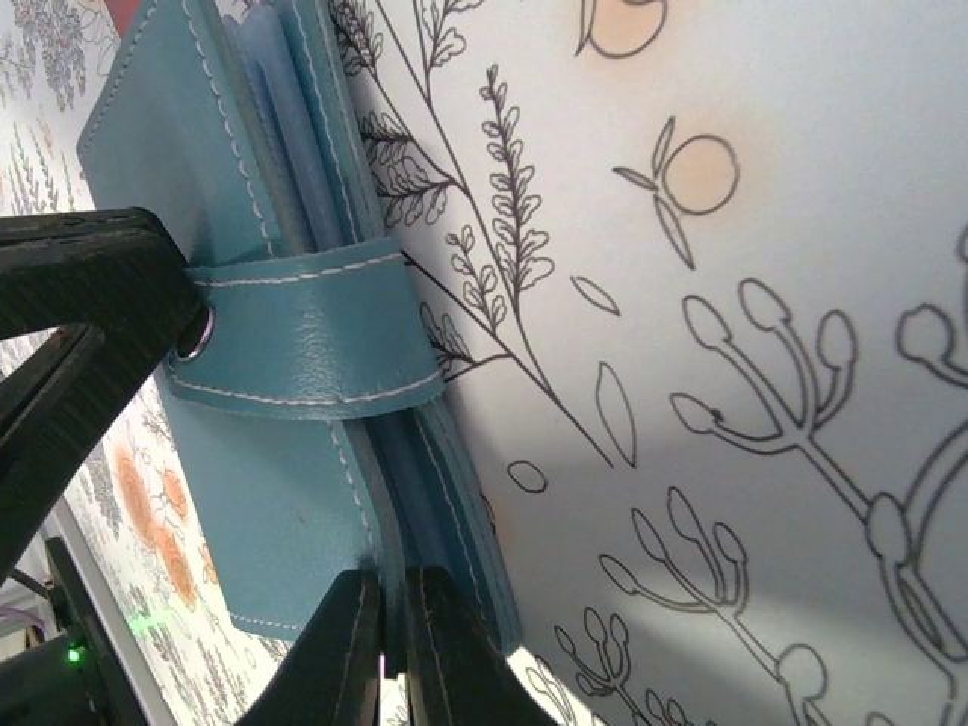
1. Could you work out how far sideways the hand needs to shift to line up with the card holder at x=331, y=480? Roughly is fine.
Left by 1 cm.
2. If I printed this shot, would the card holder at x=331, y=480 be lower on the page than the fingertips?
No.
